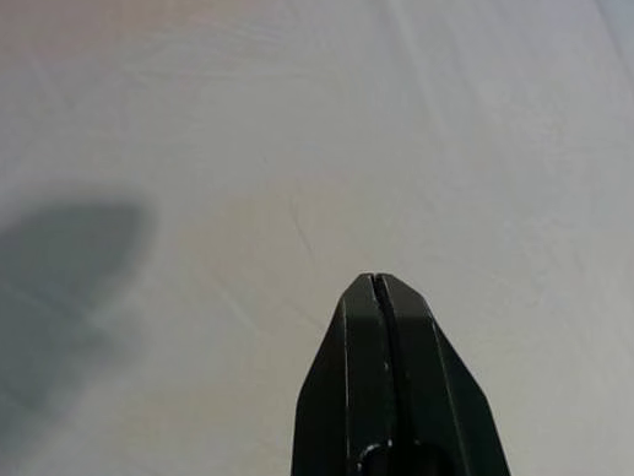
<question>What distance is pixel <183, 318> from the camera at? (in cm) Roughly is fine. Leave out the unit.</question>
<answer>17</answer>
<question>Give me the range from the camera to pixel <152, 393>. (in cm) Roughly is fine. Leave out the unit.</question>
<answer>16</answer>
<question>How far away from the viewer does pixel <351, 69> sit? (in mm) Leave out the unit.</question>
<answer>253</answer>
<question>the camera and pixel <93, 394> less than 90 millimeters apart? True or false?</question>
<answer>False.</answer>
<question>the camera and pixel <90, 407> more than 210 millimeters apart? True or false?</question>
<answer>False.</answer>
